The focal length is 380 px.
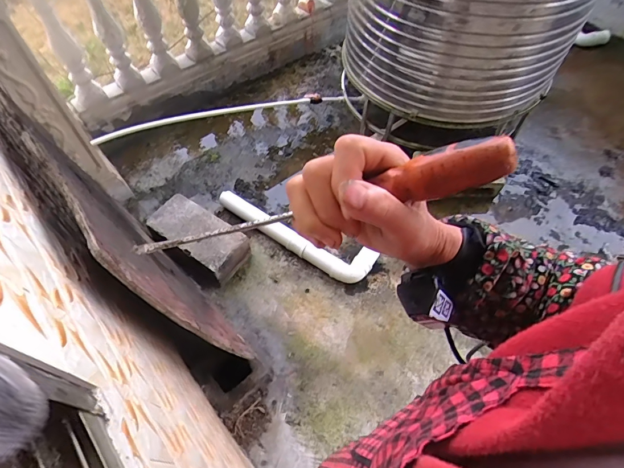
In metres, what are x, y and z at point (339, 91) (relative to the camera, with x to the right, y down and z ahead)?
(0.141, -0.739, 1.990)

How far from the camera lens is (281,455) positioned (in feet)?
4.048

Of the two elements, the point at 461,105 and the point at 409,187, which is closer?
the point at 409,187

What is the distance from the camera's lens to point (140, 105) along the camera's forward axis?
1.933 m

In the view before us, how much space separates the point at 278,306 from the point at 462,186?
52.22 inches

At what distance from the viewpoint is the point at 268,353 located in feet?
4.576

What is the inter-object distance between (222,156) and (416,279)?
175.7cm

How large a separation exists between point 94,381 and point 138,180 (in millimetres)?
1679

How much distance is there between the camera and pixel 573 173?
1786 millimetres

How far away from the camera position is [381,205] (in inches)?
8.78

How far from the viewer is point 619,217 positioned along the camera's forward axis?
1.703 meters

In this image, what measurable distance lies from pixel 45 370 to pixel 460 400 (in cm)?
33.6

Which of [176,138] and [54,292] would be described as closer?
[54,292]

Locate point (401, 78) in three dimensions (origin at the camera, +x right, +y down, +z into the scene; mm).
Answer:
(348, -608, 1492)

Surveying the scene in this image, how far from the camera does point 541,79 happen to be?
4.964ft

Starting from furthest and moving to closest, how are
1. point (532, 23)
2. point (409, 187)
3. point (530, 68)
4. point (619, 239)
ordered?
point (619, 239) → point (530, 68) → point (532, 23) → point (409, 187)

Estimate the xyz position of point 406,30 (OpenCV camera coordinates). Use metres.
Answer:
(0.333, -0.720, 1.352)

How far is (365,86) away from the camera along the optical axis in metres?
1.681

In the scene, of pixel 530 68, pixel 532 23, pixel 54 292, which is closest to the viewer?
pixel 54 292

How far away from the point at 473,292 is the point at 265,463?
1169 mm

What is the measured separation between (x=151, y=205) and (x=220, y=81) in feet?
2.530

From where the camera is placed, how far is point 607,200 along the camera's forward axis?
1.737 metres

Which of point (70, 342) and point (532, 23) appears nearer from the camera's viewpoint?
point (70, 342)
